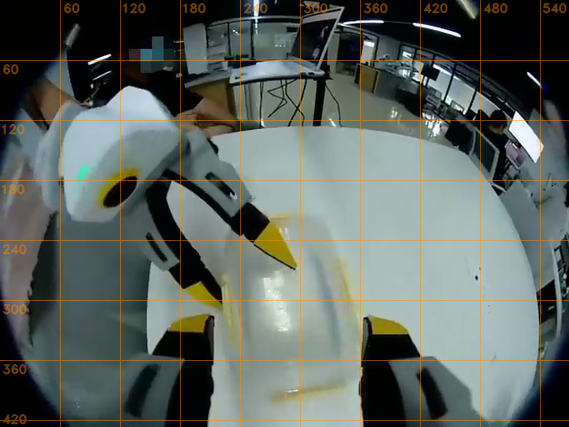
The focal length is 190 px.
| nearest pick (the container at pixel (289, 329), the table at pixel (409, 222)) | the container |
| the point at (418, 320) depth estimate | 19.7 cm |
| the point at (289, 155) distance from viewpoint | 38.3 cm |
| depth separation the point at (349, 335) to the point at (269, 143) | 21.3 cm |
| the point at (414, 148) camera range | 46.5 cm |
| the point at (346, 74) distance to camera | 363.9 cm |
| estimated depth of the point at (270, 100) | 223.6 cm |
